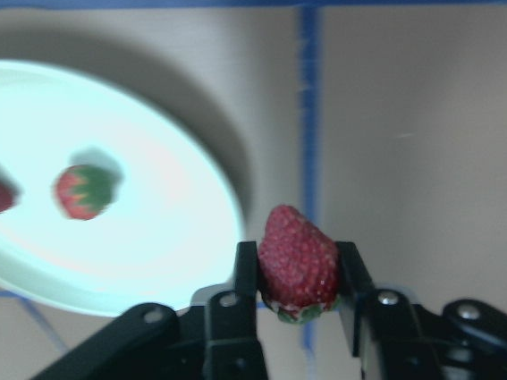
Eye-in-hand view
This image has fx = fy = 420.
The camera sees the gripped strawberry at (299,257) at a depth of 126mm.
At its longest, the gripped strawberry at (299,257) measures roughly 35mm.
The gripped strawberry at (299,257) is roughly 25mm across.
